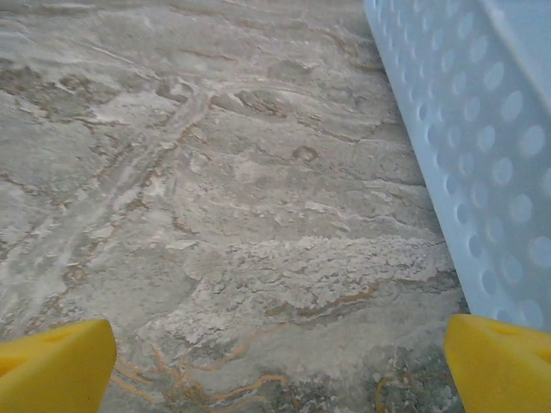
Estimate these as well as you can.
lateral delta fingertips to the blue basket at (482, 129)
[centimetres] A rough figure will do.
right 7 centimetres
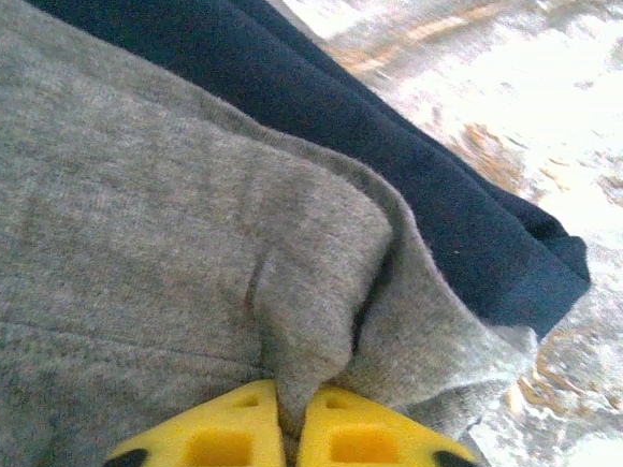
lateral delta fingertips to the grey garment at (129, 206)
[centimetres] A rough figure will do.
left 4 centimetres
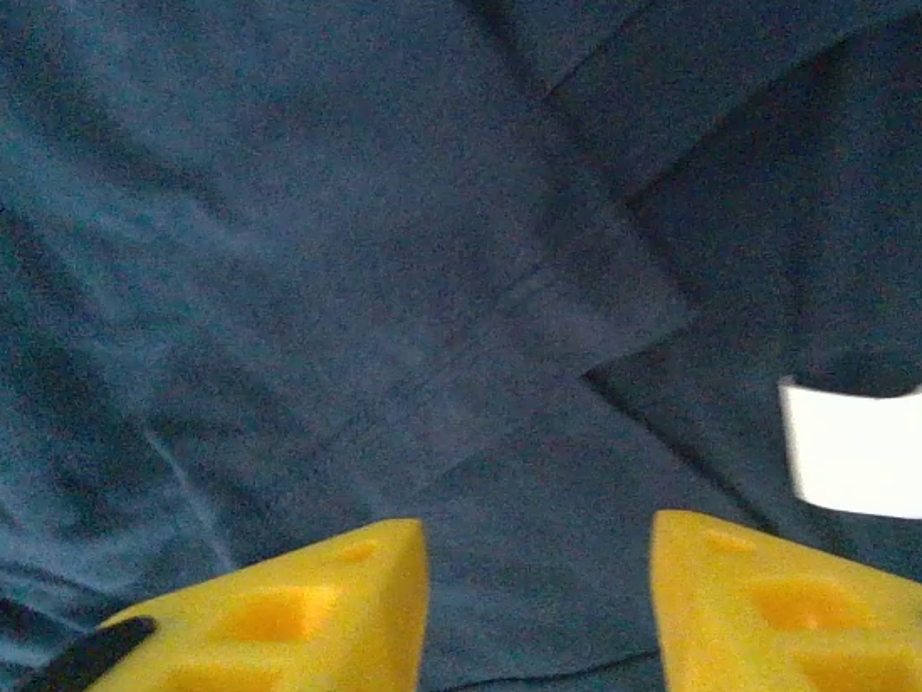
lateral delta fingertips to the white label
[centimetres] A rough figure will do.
right 6 centimetres
